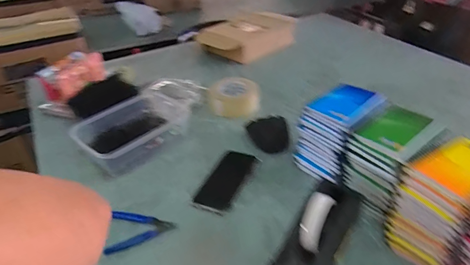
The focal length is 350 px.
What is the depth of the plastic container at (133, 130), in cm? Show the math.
Opposite edges: (87, 154), (180, 107)
Physical size across the line of sight ≈ 23.5 cm
Size in the image = √((180 − 87)² + (154 − 107)²) = 104 px
Depth = focal length × physical size / size in the image = 350 × 23.5 / 104 = 79.1 cm
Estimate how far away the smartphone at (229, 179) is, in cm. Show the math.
Opposite edges: (243, 153), (207, 211)
Physical size across the line of sight ≈ 13.3 cm
Size in the image = √((243 − 207)² + (211 − 153)²) = 68 px
Depth = focal length × physical size / size in the image = 350 × 13.3 / 68 = 68.5 cm
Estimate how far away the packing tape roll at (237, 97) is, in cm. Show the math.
Opposite edges: (207, 97), (259, 97)
Physical size across the line of sight ≈ 14.0 cm
Size in the image = 259 − 207 = 52 px
Depth = focal length × physical size / size in the image = 350 × 14.0 / 52 = 94.2 cm
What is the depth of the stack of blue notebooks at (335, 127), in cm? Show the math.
Opposite edges: (358, 87), (304, 172)
Physical size across the line of sight ≈ 19.7 cm
Size in the image = √((358 − 304)² + (172 − 87)²) = 101 px
Depth = focal length × physical size / size in the image = 350 × 19.7 / 101 = 68.3 cm
